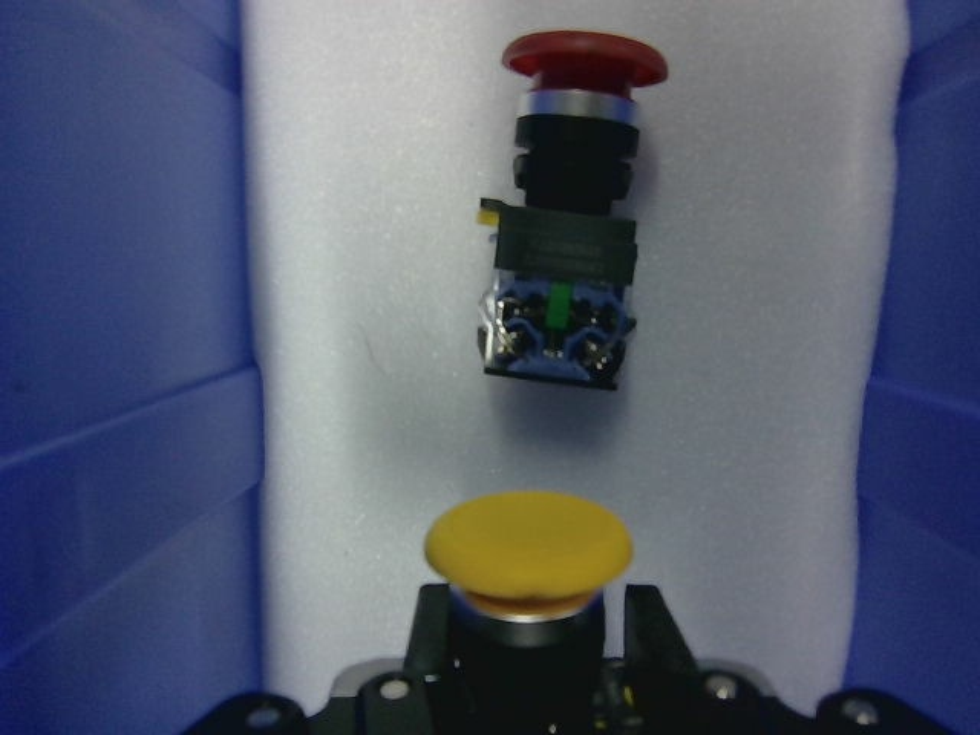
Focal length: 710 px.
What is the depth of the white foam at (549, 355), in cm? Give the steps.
Physical size ≈ 16.8 cm
Opposite edges: (261, 355), (868, 355)
Size in pixels = 868 - 261 = 607 px
Distance from the camera = focal length × physical size / size in pixels = 710 × 16.8 / 607 = 19.7 cm
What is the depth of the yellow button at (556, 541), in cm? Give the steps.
Physical size ≈ 3.8 cm
Opposite edges: (430, 563), (627, 530)
Size in pixels = √((627 - 430)² + (563 - 530)²) = 200 px
Distance from the camera = focal length × physical size / size in pixels = 710 × 3.8 / 200 = 13.5 cm
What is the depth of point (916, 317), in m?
0.175
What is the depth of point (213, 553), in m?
0.178
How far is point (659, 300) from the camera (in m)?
0.195
